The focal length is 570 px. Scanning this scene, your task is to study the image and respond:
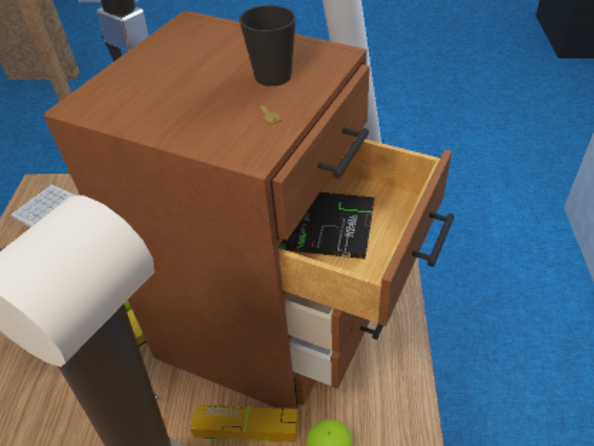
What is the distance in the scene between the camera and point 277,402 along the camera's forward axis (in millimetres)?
1031

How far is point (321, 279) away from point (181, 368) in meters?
0.496

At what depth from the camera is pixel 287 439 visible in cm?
99.2

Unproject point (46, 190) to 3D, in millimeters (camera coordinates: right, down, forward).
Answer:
(-632, -81, 1502)

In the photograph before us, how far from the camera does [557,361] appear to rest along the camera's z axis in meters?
1.763

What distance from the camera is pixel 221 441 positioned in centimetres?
101.1

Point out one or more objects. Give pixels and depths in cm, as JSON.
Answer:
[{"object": "box", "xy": [245, 423], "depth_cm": 99.0}, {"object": "cup", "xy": [269, 44], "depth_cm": 72.1}]

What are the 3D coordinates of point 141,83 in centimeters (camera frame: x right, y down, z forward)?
(-20.6, -18.6, 78.9)

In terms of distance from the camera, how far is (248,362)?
3.180 feet

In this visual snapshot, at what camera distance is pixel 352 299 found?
0.746 metres

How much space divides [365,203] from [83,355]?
0.523 m

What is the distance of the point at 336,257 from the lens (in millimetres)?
841

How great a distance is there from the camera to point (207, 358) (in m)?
1.032
